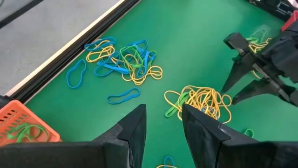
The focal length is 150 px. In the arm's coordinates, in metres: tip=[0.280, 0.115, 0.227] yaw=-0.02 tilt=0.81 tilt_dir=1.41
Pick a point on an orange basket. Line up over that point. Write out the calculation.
Orange basket: pixel (25, 128)
Where the gripper would land: (141, 142)
Offset right in the picture: about -0.221 m
Offset up in the picture: about 0.021 m
Picture right, in the arm's axes = (cos(yaw), sin(yaw)) = (cos(-0.02), sin(-0.02)) = (1.000, -0.020)
Picture up, in the arm's axes = (-sin(yaw), cos(yaw)) = (0.020, 1.000)
Move = offset right * picture right + offset up * picture up = -0.221 * (1.000, -0.020) + 0.021 * (0.020, 1.000) = (-0.221, 0.025) m
Target = tip + move = (0.280, 0.115) + (-0.221, 0.025) = (0.059, 0.140) m
Distance to move = sqrt((-0.221)^2 + 0.025^2) = 0.222 m
Lined up before moving (within 0.02 m)? 0.222 >= 0.02, so no
